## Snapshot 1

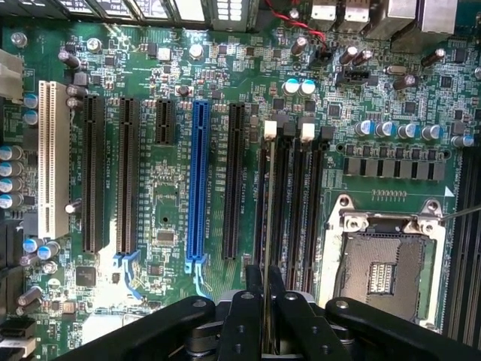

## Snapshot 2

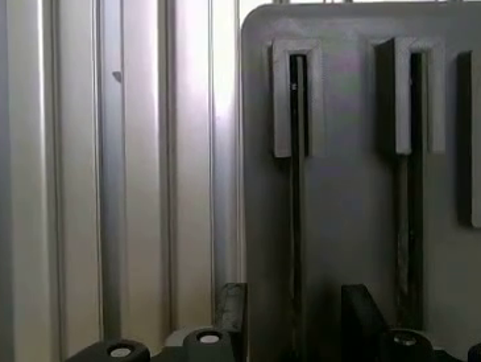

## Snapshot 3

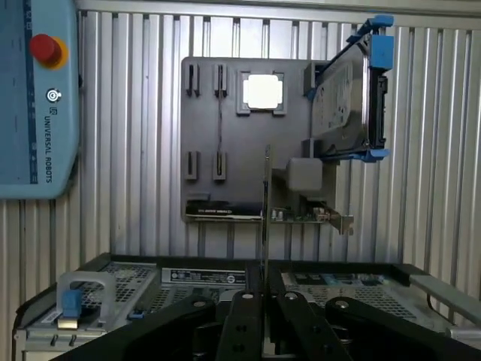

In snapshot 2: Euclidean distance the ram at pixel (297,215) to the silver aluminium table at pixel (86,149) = 8 centimetres
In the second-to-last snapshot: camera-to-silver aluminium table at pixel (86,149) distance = 19 centimetres
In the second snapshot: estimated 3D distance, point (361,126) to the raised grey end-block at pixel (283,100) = 4 centimetres
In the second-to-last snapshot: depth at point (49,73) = 18 centimetres
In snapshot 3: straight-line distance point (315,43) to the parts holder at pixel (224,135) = 17 centimetres
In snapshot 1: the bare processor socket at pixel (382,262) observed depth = 18 centimetres
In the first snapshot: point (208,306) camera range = 10 centimetres
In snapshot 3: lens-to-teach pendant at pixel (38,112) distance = 35 centimetres
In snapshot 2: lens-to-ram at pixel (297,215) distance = 18 centimetres
